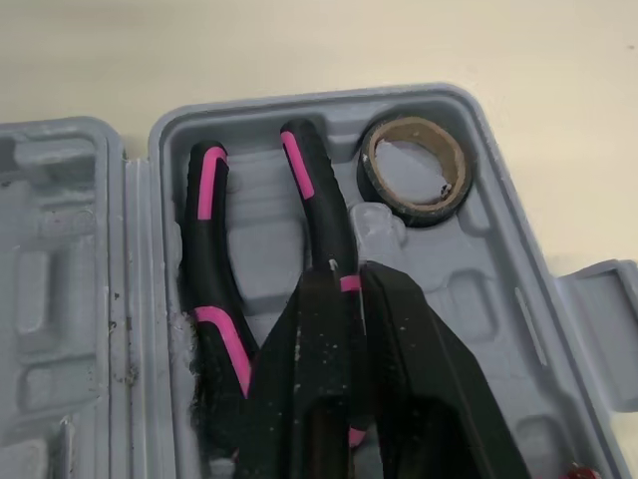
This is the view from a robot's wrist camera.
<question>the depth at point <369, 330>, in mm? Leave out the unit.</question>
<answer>79</answer>
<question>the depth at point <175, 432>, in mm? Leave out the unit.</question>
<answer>105</answer>
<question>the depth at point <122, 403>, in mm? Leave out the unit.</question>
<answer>100</answer>
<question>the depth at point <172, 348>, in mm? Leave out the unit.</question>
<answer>111</answer>
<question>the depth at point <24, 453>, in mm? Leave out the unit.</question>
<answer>96</answer>
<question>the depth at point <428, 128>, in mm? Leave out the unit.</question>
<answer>145</answer>
